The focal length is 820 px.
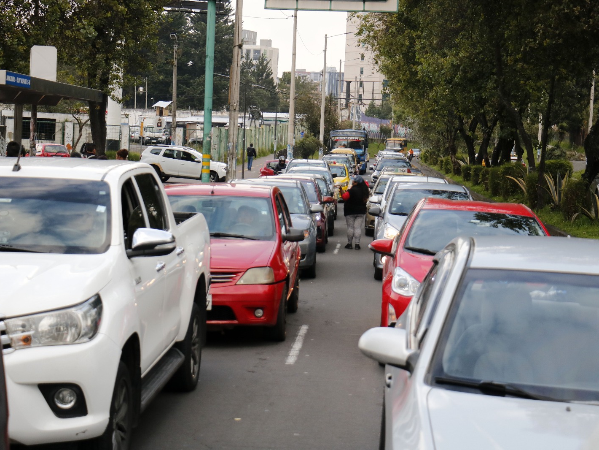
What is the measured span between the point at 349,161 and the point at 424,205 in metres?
37.7

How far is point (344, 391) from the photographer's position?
23.7ft

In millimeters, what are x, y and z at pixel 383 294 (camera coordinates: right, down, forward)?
(822, 683, 7993)

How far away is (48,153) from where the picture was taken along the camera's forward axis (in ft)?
132

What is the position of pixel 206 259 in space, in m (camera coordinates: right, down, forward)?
(-0.84, 0.31, 7.34)

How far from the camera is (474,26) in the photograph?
951 inches

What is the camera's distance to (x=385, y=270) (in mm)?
9417

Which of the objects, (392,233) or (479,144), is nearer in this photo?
(392,233)

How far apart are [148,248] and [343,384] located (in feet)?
10.0

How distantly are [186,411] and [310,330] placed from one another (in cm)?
365

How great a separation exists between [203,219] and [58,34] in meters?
17.8

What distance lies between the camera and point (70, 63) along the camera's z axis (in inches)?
1049

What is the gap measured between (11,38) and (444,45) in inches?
606

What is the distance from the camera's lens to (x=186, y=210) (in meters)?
9.96

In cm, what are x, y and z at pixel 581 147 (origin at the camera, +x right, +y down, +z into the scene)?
(2678, -738, 7759)

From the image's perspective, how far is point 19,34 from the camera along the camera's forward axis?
1890 cm

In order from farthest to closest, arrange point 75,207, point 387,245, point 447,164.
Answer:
point 447,164 > point 387,245 > point 75,207

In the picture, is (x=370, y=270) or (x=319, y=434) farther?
(x=370, y=270)

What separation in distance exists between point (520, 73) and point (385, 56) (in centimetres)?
1746

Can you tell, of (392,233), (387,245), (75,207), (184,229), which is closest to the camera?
(75,207)

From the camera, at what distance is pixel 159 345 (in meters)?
5.64

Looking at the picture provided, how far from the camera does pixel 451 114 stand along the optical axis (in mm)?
45150
